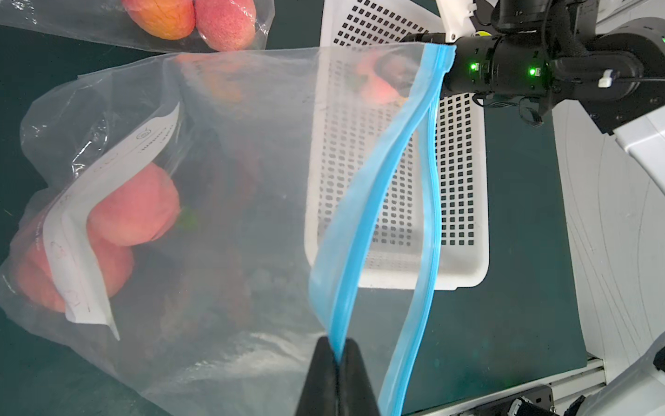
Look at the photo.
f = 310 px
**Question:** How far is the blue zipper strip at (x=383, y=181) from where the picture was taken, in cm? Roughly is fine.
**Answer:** 10 centimetres

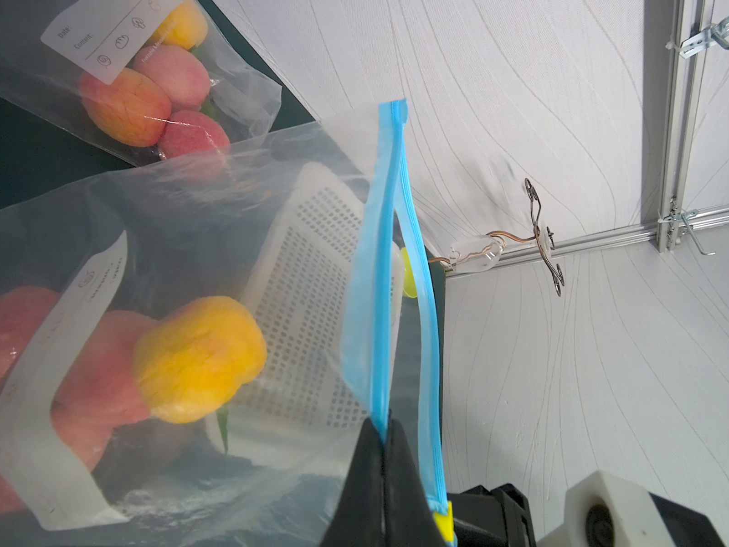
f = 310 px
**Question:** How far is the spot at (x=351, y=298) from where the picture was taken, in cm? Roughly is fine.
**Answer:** 9 centimetres

